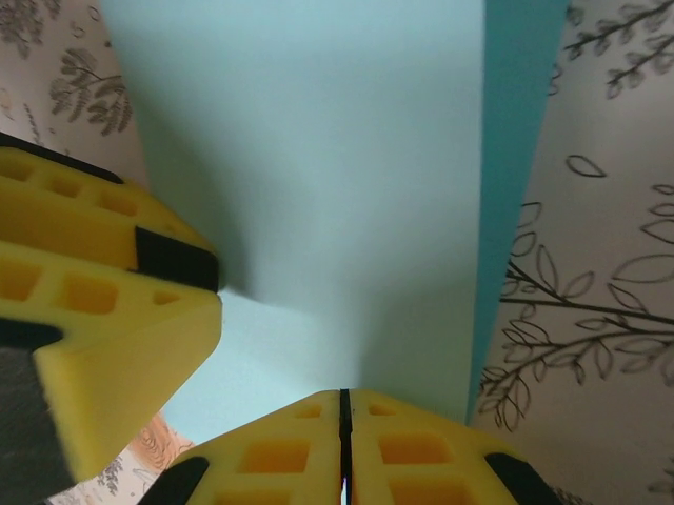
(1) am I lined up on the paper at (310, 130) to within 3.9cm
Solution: No.
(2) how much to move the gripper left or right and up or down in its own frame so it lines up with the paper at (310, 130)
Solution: Left: 0.007m / up: 0.058m.
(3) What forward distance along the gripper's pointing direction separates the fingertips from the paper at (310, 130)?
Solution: Approx. 0.019m.
